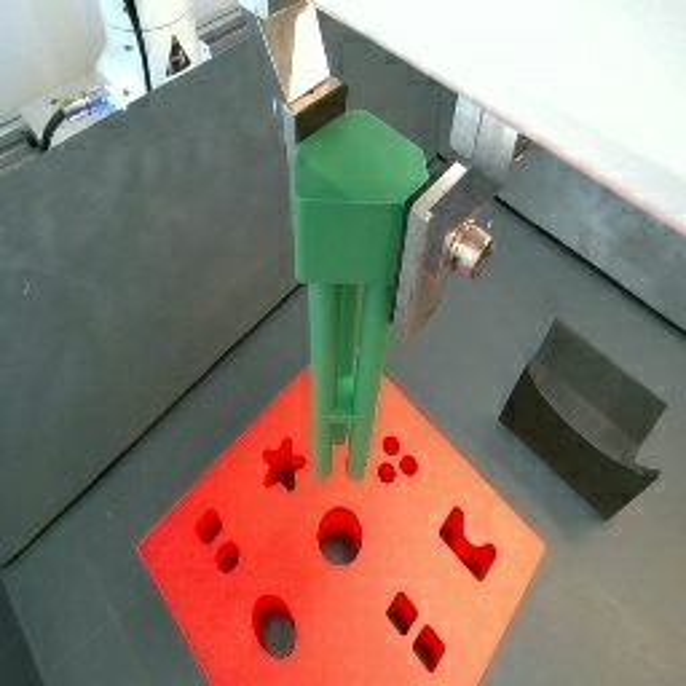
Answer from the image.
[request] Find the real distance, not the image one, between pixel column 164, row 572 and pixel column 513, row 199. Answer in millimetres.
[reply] 539
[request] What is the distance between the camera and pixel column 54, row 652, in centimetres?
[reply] 33.1
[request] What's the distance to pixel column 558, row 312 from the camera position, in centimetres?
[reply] 50.5
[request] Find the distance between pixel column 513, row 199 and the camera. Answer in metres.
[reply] 0.579
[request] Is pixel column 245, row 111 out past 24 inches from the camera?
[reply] no
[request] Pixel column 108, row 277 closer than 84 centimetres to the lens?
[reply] yes
